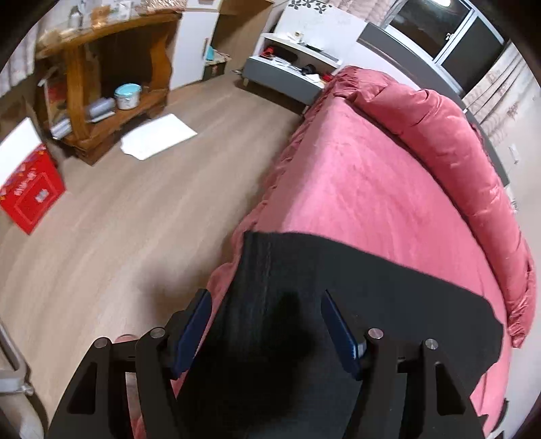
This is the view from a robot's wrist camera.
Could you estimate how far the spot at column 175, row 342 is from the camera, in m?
About 0.067 m.
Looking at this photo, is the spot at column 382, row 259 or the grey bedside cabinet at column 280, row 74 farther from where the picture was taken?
The grey bedside cabinet at column 280, row 74.
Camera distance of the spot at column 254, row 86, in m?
About 1.222 m.
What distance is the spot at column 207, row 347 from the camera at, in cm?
About 10.9 cm.
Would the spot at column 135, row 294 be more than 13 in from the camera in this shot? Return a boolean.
True
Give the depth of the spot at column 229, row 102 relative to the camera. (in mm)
About 1031 mm.
